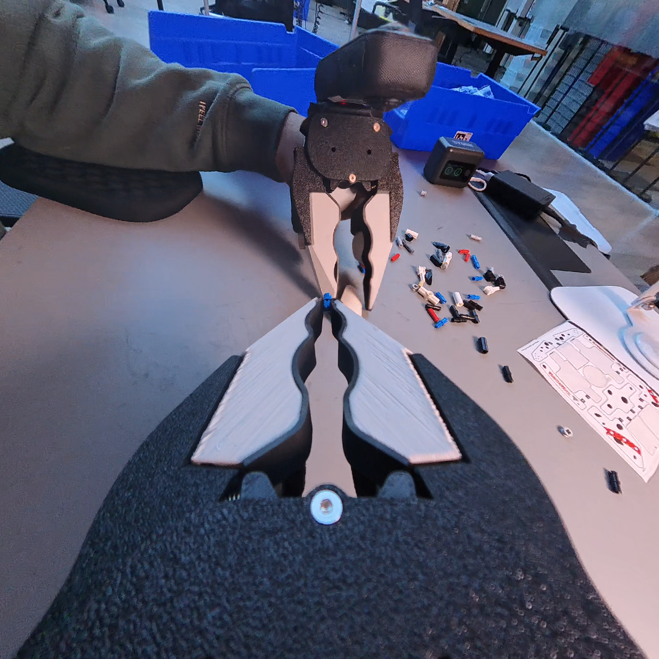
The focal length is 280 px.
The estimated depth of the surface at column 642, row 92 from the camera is 318.0 centimeters.
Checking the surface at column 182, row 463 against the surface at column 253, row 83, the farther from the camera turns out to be the surface at column 253, row 83.
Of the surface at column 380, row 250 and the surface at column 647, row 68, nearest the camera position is the surface at column 380, row 250.
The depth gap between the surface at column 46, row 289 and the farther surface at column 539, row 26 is 389.7 centimeters.
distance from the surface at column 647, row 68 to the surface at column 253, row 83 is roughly 534.5 centimeters
